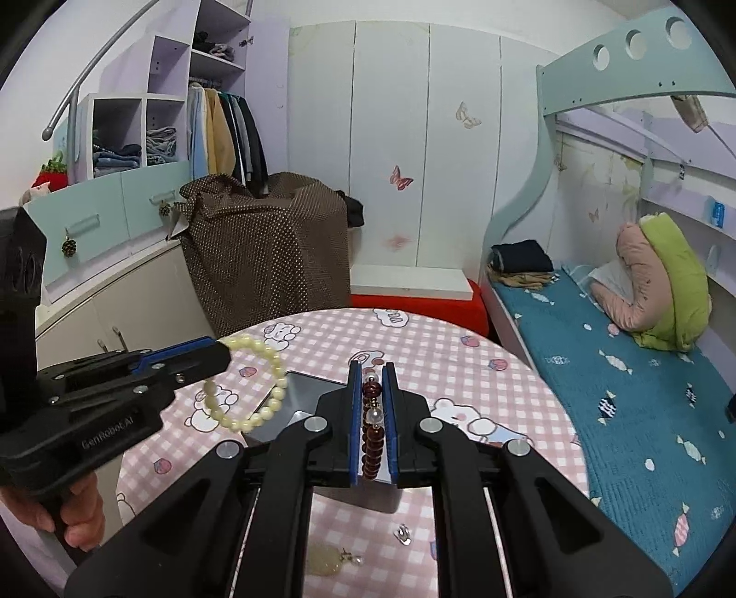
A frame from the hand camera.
depth of the spot at (228, 459)
(in cm) Number only.
6.0
Depth to the spot at (297, 183), please. (in cm) Number only.
120.9
For the spot at (160, 310) and the spot at (517, 310), which is farther from the camera?
spot at (517, 310)
What's the camera depth reading for the spot at (580, 227)? (in cm) Number only.
132.0
Taking 10 cm as the threshold, is the spot at (235, 446) beyond it from the camera?
No
Report the point-to-point distance between the spot at (235, 446) and the spot at (517, 310). (in cm) Number only.
122.3
Estimate, in the real 3D scene, the distance from the spot at (228, 459) to the spot at (336, 145). (in cm) Number only.
156.5
